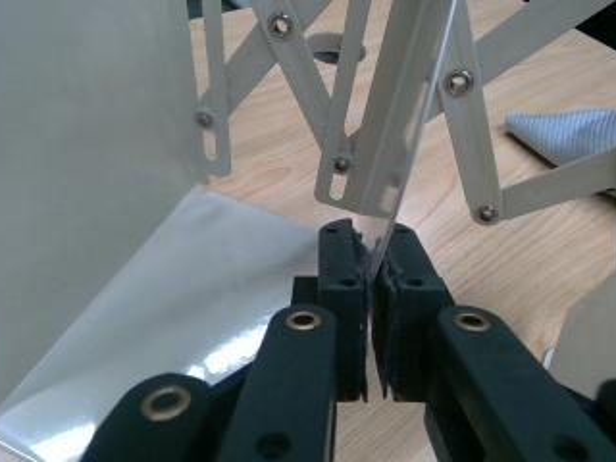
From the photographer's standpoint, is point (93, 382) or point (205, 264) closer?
point (93, 382)

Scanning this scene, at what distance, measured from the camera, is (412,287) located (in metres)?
0.078

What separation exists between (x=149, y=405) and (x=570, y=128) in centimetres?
29.4

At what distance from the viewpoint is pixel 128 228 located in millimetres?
191

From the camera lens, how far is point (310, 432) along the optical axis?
0.050m

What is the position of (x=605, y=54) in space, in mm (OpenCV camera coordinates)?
(280, -166, 381)

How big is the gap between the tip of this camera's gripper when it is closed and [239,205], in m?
0.123

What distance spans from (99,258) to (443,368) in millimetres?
159

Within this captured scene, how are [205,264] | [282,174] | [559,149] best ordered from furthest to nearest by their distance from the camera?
[559,149]
[282,174]
[205,264]

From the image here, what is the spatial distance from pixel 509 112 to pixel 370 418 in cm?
24.8

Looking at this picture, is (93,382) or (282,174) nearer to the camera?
(93,382)

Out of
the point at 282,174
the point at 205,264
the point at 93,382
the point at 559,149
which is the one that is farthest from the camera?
the point at 559,149

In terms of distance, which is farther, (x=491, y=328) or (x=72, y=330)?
(x=72, y=330)

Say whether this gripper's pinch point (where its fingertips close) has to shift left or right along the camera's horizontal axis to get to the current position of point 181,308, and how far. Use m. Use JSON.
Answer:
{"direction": "left", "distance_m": 0.070}

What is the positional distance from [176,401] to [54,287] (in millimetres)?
133

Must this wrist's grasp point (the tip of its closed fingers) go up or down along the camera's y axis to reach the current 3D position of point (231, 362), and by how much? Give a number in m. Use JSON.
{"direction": "down", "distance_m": 0.048}

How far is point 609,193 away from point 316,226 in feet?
0.622

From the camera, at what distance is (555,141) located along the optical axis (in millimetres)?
264

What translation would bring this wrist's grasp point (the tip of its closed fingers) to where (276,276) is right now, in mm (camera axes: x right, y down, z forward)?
(-29, 14, 89)

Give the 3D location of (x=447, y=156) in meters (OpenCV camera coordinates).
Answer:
(0.090, -0.048, 0.265)

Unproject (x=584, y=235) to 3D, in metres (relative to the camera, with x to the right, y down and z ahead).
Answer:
(0.160, 0.003, 0.236)

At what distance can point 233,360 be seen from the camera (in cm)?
17.7

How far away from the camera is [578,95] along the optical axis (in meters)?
0.330

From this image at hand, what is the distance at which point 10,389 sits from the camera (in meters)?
0.158

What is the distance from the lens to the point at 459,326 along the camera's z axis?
69mm

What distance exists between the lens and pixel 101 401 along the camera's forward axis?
0.159 metres

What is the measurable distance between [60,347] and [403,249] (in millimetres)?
150
